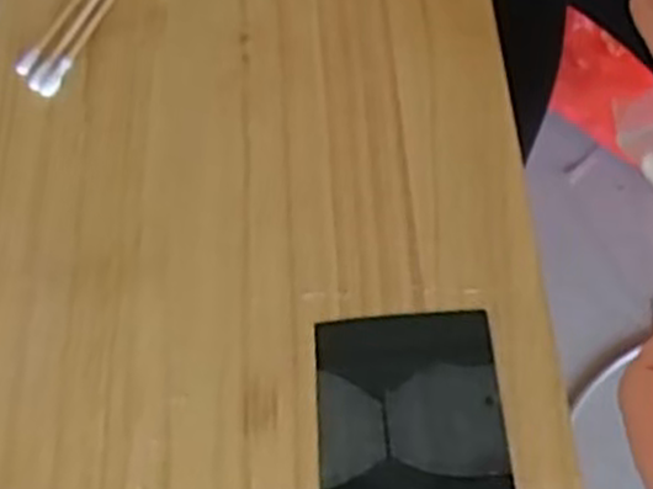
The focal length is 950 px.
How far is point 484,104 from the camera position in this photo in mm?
355

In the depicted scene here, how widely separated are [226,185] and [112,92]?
58mm

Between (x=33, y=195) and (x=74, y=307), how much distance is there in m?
0.046

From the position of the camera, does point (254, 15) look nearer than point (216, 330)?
No

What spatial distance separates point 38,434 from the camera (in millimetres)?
317

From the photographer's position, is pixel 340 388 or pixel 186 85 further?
pixel 186 85

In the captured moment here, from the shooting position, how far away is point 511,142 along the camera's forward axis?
351mm

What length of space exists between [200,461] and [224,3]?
17.6 centimetres

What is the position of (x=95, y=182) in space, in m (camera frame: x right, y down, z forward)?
(-0.083, -0.023, 0.349)

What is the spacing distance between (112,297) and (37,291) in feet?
0.085

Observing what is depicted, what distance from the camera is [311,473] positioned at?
0.311 metres

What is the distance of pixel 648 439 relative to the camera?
187 mm

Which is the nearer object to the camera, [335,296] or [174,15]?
[335,296]

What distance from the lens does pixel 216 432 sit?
31.6 cm

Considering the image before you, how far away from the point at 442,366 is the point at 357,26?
5.55 inches

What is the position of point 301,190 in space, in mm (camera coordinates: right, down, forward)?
(-9, -20, 347)

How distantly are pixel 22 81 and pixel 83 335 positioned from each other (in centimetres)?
10.4

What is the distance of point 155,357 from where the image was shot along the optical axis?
1.067 feet

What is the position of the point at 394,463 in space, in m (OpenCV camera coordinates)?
(0.022, 0.071, 0.311)

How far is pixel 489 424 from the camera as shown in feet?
1.032

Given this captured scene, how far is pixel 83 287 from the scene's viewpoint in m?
0.336
